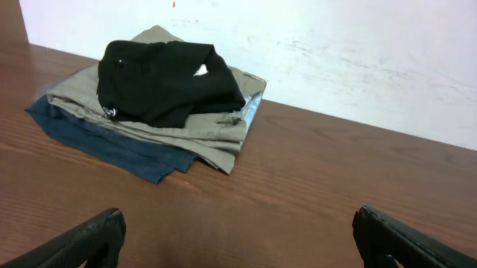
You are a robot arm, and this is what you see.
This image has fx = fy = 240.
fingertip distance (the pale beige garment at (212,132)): 9.7 in.
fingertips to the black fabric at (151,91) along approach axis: 10.0 in.
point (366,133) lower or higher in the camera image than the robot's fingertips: Higher.
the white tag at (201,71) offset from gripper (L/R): Left 2.6 in.
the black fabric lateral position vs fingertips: Left 4.8 in.
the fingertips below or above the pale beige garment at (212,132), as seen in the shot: Below.
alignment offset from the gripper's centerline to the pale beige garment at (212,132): Left 1.5 in, then down 2.9 in.
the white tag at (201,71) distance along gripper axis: 13.7 in.
